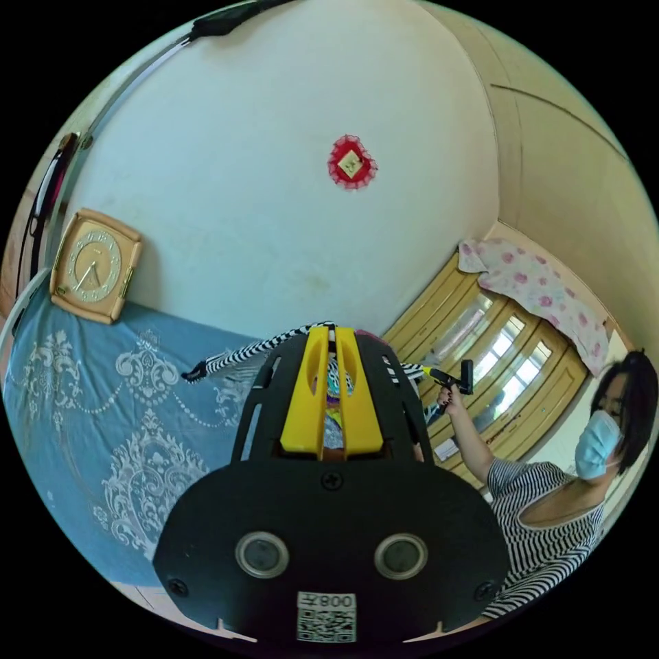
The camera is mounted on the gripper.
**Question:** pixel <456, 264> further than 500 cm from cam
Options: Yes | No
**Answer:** No

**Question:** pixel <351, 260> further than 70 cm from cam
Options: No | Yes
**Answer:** Yes

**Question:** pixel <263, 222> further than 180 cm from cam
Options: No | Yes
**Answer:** No

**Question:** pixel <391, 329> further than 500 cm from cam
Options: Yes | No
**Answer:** No

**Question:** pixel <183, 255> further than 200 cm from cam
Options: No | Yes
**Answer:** No

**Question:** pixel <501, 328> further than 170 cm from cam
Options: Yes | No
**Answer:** Yes

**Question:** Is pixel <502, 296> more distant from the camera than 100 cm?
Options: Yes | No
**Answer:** Yes

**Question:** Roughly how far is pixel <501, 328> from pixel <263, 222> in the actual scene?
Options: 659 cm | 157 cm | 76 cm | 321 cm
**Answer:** 321 cm

